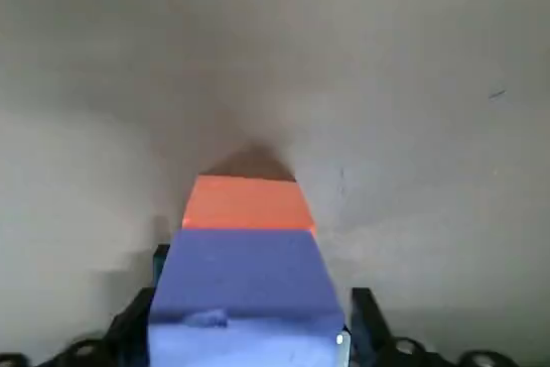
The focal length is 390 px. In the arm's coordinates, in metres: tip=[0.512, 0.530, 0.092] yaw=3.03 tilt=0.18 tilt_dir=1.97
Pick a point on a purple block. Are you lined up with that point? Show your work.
Purple block: at (244, 316)
Where the gripper would land: (259, 296)
Gap right in the picture: about -0.005 m
Gap up in the picture: about 0.020 m (as if seen from straight overhead; perspective puts the point's pixel below the landing spot)
Picture right, in the arm's axes = (cos(yaw), sin(yaw)) = (cos(3.03), sin(3.03)) = (-0.994, 0.111)
Picture up, in the arm's axes = (-sin(yaw), cos(yaw)) = (-0.111, -0.994)
Move = gap right * picture right + gap up * picture up = -0.005 * (-0.994, 0.111) + 0.020 * (-0.111, -0.994) = (0.003, -0.020) m
Goal = tip + move = (0.512, 0.530) + (0.003, -0.020) = (0.515, 0.510) m
Length of the move = sqrt(0.003^2 + (-0.020)^2) = 0.02022 m
Lined up (within 0.02 m)? 0.02022 >= 0.02, so no
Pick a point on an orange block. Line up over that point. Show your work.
Orange block: at (250, 205)
Where the gripper would land: (259, 296)
Gap right in the picture: about -0.002 m
Gap up in the picture: about 0.019 m
Picture right, in the arm's axes = (cos(yaw), sin(yaw)) = (cos(3.03), sin(3.03)) = (-0.994, 0.111)
Picture up, in the arm's axes = (-sin(yaw), cos(yaw)) = (-0.111, -0.994)
Move = gap right * picture right + gap up * picture up = -0.002 * (-0.994, 0.111) + 0.019 * (-0.111, -0.994) = (0.000, -0.019) m
Goal = tip + move = (0.512, 0.530) + (0.000, -0.019) = (0.512, 0.511) m
Length of the move = sqrt(0.000^2 + (-0.019)^2) = 0.019 m
Already lined up (within 0.02 m)? 0.019 < 0.02, so yes
